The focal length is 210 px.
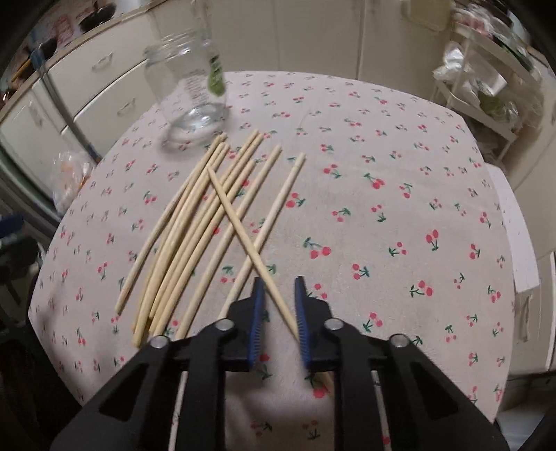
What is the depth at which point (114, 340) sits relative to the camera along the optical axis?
118mm

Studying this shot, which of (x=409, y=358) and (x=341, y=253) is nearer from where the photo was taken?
(x=409, y=358)

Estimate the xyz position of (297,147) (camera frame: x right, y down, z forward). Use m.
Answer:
(0.017, -0.080, 0.191)

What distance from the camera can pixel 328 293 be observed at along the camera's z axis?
0.130 m

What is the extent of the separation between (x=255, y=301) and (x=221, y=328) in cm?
2.6

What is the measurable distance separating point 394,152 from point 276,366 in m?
0.212

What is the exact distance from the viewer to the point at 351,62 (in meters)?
0.685

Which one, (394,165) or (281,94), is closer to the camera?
(394,165)

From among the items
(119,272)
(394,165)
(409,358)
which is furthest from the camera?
(394,165)

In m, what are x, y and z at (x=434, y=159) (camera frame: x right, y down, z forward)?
(0.164, -0.077, 0.174)

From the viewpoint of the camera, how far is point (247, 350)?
0.070 metres

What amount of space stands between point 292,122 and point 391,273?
178mm

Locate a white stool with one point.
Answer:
[518,222]

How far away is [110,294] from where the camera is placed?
13.7cm

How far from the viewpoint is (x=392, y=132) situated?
0.195 m

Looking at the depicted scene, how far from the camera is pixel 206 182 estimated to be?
17.8 cm

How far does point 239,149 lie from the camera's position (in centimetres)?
19.5

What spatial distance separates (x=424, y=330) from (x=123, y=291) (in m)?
0.227
